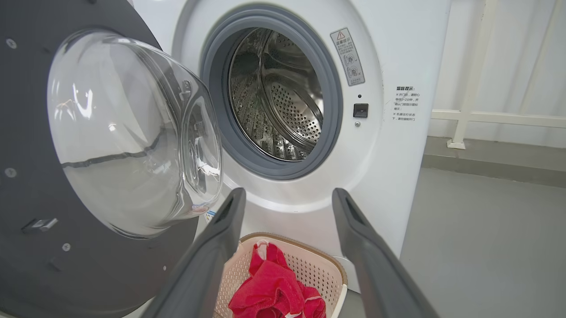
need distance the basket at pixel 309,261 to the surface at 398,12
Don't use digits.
Five hundred twenty millimetres
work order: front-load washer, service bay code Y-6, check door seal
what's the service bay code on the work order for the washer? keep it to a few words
bay code Y-6
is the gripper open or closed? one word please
open
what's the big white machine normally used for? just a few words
washing clothes
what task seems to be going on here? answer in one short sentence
the gripper seems to be moving laundry between the basket and the washing machine.
